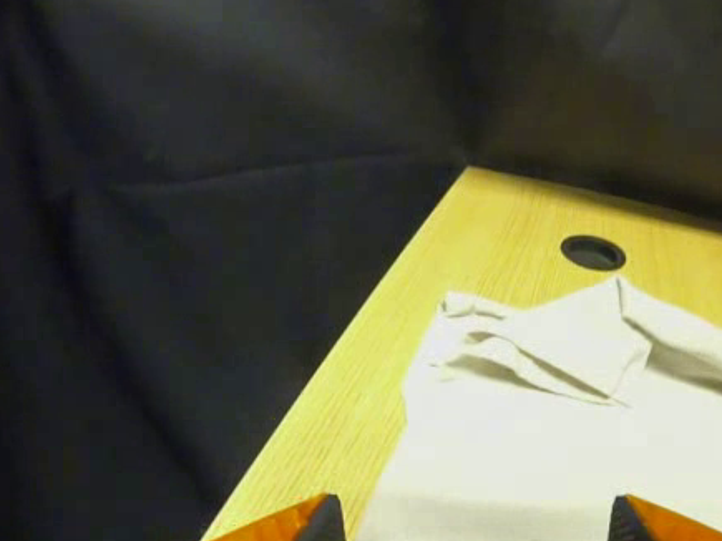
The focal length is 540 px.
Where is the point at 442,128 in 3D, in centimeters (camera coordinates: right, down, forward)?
(7.2, -15.2, 47.8)

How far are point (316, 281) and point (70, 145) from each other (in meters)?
0.30

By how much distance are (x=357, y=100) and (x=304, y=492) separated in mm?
365

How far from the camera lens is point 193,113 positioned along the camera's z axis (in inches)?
17.18

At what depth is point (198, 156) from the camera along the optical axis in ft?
1.51

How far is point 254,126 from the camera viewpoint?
0.45 metres

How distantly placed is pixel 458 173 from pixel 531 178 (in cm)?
7.3

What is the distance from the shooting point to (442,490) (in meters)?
0.22

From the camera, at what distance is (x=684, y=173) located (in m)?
0.41

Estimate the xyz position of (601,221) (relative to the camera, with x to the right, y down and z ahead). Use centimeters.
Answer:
(21.2, -5.1, 43.6)

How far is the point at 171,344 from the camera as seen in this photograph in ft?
1.85

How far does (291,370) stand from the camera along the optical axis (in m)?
0.60

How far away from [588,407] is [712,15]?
34.5cm

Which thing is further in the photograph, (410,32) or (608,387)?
(410,32)

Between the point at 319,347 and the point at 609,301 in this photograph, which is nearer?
the point at 609,301

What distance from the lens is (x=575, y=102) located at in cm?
41.0

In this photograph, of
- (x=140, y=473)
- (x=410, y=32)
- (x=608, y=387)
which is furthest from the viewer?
(x=140, y=473)

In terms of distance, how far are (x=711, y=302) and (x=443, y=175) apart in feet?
0.93

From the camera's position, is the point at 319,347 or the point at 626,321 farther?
the point at 319,347

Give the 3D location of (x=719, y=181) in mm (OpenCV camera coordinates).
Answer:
(317, -96, 393)

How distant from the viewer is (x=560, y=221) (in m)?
0.43

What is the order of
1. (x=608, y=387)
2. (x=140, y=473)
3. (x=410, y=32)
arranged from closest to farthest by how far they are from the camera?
(x=608, y=387) < (x=410, y=32) < (x=140, y=473)

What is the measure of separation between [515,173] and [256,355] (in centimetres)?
35.8
